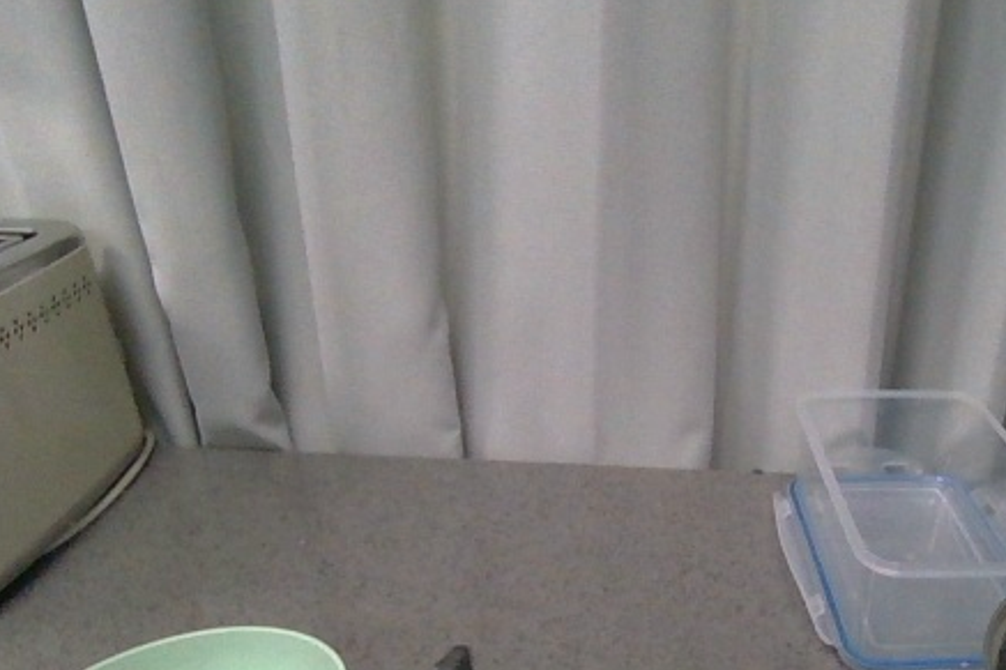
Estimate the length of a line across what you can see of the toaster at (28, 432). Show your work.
Physical size ≈ 22.4 cm
Edge pixels: (28, 222), (28, 565)
Apparent size = 565 − 222 = 343 px
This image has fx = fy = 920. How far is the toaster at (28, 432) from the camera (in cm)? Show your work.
Distance from the camera = focal length × physical size / apparent size = 920 × 22.4 / 343 = 60.1 cm
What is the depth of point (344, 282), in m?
0.622
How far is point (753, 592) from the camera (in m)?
0.558
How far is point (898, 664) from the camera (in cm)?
47.6
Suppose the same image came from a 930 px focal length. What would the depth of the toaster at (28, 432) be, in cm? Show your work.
Distance from the camera = focal length × physical size / apparent size = 930 × 22.4 / 343 = 60.7 cm
